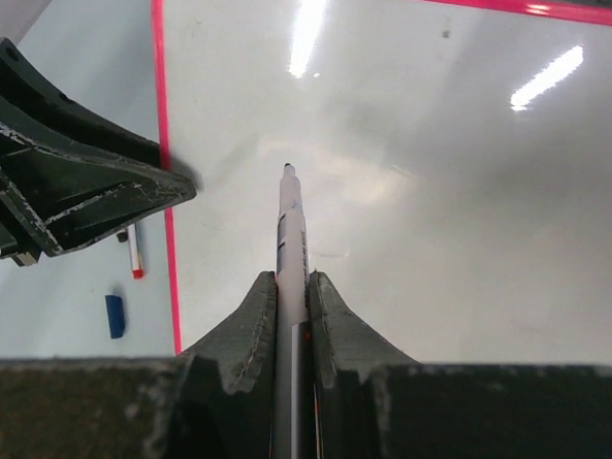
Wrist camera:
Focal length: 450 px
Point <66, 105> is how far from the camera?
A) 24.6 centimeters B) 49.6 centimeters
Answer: A
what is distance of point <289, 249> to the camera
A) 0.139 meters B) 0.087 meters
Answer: A
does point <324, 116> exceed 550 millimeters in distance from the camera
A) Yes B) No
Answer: B
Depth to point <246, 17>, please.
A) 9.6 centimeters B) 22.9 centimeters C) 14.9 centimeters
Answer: B
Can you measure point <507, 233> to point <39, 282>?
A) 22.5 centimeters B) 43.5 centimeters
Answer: B
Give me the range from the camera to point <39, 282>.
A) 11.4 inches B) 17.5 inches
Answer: B
